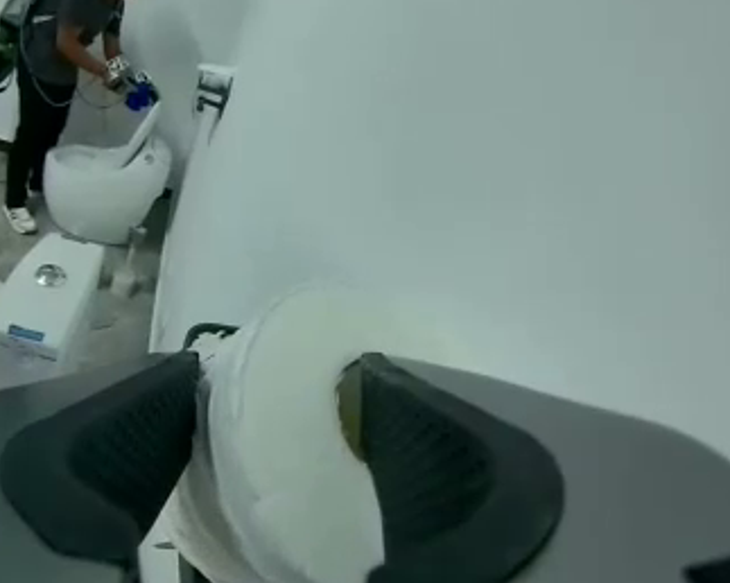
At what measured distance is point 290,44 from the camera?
0.514m

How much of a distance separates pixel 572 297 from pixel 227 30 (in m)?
2.245

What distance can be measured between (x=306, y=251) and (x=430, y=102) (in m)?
0.183

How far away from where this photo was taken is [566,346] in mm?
143

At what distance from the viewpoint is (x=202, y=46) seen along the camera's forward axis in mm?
1521

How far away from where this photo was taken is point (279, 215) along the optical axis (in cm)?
40.7

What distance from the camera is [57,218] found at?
1306 millimetres

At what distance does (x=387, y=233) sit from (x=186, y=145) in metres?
2.184

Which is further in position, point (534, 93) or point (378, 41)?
point (378, 41)

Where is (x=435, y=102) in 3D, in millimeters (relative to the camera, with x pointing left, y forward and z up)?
(-55, 217, 127)

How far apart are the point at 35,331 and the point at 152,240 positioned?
1.418 metres

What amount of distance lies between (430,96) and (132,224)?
184.6 cm

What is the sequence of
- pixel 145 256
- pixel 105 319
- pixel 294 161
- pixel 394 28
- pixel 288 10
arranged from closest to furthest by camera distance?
pixel 394 28 → pixel 294 161 → pixel 288 10 → pixel 105 319 → pixel 145 256

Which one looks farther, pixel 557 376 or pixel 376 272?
pixel 376 272

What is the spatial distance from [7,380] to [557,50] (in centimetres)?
95.7

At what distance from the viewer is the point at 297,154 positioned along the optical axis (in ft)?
1.297

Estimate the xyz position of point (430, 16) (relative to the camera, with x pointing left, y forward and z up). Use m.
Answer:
(-0.067, 0.223, 0.214)

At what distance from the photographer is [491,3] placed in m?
0.176

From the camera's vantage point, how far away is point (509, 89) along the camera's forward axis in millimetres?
170

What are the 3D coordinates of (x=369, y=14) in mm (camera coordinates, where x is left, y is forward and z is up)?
(-21, 299, 297)

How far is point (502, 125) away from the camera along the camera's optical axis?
175 millimetres

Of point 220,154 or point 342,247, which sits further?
point 220,154

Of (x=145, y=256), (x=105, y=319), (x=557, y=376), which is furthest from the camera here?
(x=145, y=256)
